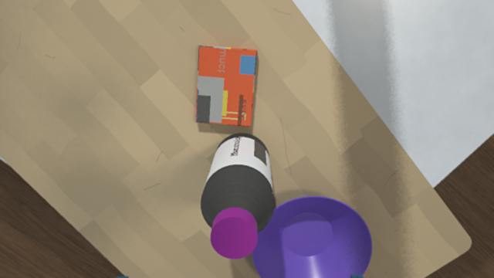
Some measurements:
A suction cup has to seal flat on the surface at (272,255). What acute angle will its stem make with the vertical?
42 deg

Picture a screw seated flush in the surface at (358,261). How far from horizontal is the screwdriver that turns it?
43 deg

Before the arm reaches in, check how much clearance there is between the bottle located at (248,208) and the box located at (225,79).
1 centimeter

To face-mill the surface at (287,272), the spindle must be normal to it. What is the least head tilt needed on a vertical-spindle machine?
43 deg

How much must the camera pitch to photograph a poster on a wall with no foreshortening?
74 deg

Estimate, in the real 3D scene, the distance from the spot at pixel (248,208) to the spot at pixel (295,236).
17 centimeters

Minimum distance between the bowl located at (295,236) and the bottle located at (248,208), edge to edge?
2 centimeters

